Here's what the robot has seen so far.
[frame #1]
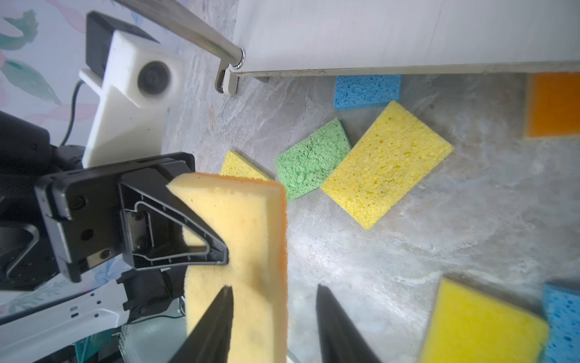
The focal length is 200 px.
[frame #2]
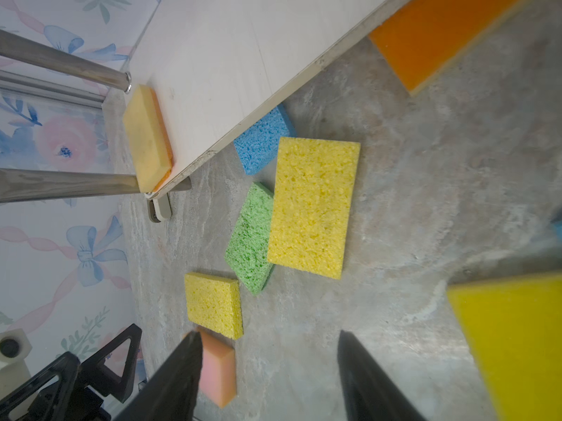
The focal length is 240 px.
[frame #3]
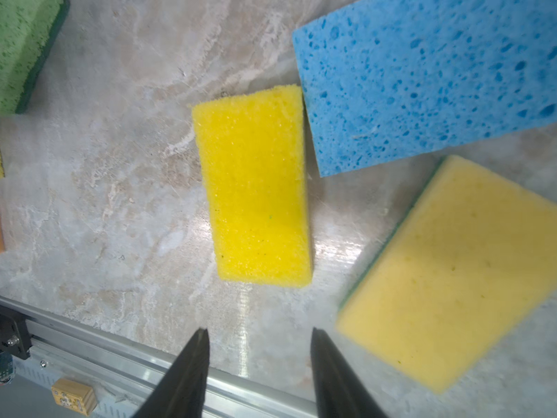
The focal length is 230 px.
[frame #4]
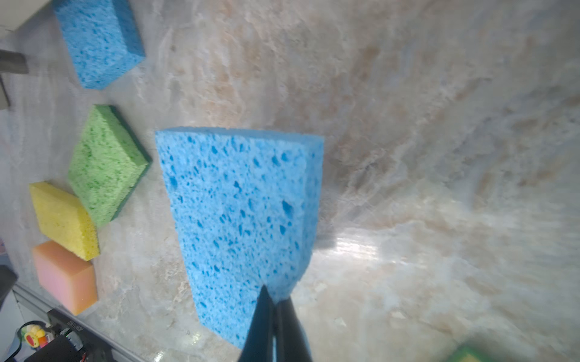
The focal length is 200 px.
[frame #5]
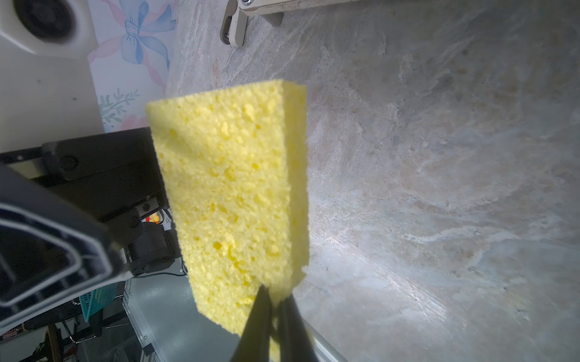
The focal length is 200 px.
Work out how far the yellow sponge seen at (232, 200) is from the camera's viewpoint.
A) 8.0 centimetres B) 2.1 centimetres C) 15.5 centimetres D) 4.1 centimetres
A)
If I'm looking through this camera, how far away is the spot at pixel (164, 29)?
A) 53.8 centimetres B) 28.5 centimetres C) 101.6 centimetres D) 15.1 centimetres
A)
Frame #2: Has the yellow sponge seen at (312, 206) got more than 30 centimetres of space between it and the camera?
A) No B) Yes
A)
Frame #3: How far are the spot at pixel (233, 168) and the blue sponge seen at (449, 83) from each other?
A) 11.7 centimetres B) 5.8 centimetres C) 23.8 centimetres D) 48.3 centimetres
A)
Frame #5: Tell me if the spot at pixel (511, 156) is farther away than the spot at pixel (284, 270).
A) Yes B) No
A)
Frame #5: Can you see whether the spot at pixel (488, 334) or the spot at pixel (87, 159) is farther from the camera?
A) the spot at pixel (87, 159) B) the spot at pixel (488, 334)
B)
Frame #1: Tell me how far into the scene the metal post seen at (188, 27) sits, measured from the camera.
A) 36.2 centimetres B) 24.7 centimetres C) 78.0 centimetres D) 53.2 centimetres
B)
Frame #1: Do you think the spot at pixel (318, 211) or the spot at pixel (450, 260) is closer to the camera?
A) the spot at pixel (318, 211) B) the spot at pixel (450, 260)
B)
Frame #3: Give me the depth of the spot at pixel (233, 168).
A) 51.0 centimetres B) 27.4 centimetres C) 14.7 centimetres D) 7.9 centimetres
C)
